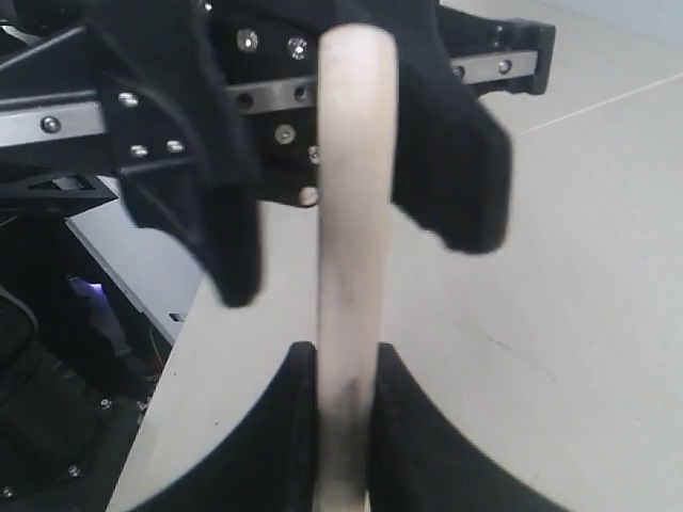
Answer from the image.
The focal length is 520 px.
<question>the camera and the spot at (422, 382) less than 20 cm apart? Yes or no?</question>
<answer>No</answer>
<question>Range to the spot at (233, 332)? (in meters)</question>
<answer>0.589</answer>
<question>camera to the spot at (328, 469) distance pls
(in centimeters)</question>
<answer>9.5</answer>
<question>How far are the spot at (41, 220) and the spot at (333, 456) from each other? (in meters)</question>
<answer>1.618</answer>
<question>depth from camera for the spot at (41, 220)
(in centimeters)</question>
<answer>147.9</answer>
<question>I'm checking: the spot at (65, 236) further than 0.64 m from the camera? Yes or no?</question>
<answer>Yes</answer>
